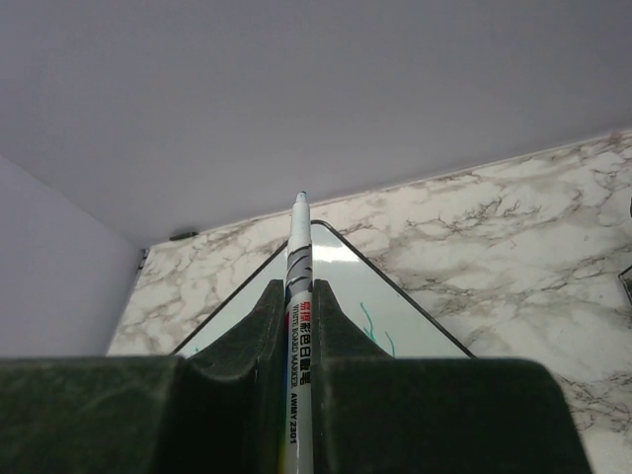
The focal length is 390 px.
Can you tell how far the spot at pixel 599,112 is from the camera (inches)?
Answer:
22.0 in
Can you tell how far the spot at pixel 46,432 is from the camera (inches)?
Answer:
1.3 in
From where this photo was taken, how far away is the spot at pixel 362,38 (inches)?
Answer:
19.8 in
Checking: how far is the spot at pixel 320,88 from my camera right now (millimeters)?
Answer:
570 mm
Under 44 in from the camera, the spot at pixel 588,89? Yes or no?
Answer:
yes
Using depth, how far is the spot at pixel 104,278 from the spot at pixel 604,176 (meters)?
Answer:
0.989 m
